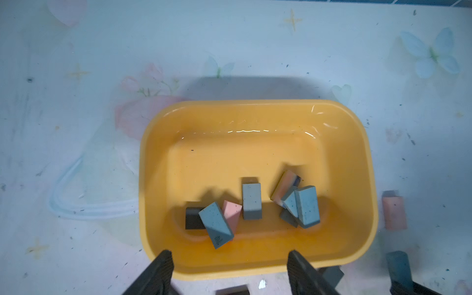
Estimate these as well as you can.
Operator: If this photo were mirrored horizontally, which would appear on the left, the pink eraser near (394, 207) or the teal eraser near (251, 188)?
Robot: the pink eraser
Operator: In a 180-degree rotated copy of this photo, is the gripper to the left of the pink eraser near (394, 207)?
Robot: no
